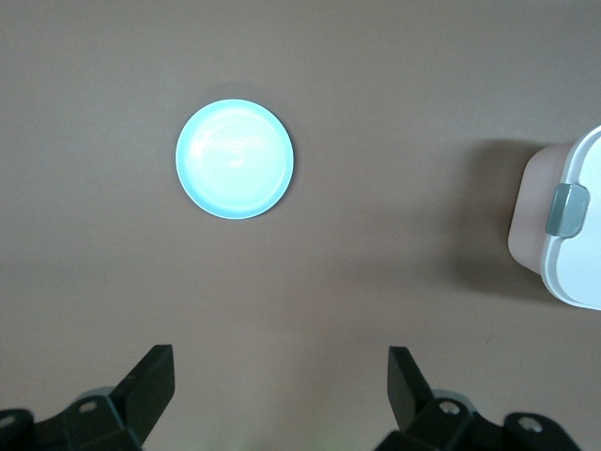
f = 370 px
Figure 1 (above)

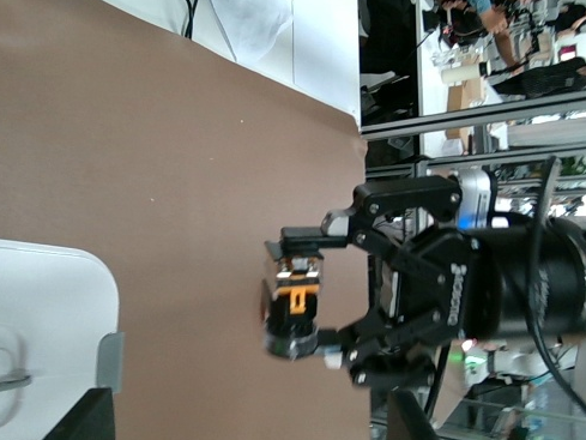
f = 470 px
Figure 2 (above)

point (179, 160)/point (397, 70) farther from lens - point (397, 70)
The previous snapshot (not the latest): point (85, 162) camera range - 23.3 in
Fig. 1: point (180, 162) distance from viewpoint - 22.6 in
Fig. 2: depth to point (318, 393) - 44.7 in
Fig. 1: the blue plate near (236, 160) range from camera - 22.9 in
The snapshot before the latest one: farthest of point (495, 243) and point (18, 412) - point (495, 243)
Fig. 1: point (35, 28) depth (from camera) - 22.1 in
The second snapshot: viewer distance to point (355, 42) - 55.5 in
